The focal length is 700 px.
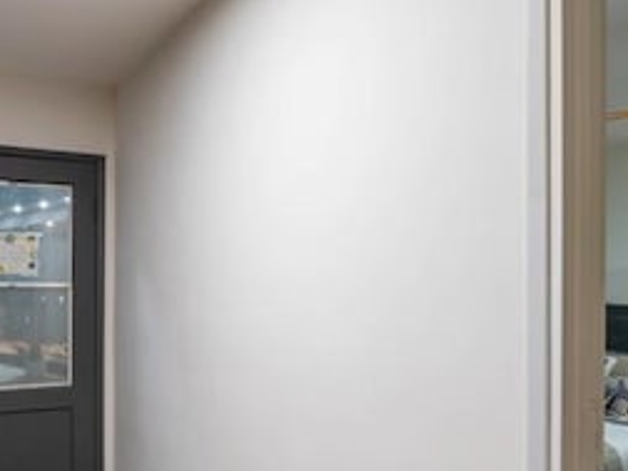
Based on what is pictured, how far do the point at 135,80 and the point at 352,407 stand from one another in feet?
7.59

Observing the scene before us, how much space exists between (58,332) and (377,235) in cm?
244

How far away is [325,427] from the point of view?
6.13 ft

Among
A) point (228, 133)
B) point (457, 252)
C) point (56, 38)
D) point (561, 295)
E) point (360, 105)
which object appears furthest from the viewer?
point (56, 38)

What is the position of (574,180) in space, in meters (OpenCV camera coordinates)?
(0.44, -0.09, 1.24)

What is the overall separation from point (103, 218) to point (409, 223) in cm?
249

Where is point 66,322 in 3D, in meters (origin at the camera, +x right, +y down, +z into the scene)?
(-1.30, 0.46, 3.59)

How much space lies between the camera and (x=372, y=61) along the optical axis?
1.75m

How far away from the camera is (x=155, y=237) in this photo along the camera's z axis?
3151 millimetres

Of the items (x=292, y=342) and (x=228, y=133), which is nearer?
(x=292, y=342)

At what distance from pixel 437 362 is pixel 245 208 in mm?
1076

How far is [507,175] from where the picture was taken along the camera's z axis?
1.34m

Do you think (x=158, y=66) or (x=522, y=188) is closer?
(x=522, y=188)

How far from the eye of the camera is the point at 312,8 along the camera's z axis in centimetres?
201

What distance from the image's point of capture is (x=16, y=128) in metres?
3.51

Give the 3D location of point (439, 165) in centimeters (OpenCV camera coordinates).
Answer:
(26, -14, 151)

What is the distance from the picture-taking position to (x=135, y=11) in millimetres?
2742

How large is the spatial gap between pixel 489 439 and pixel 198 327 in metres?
1.58

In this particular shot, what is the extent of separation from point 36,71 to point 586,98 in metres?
2.91

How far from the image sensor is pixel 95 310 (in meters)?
3.65

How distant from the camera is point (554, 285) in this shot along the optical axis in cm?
123

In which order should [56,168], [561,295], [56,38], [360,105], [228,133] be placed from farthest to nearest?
[56,168] → [56,38] → [228,133] → [360,105] → [561,295]
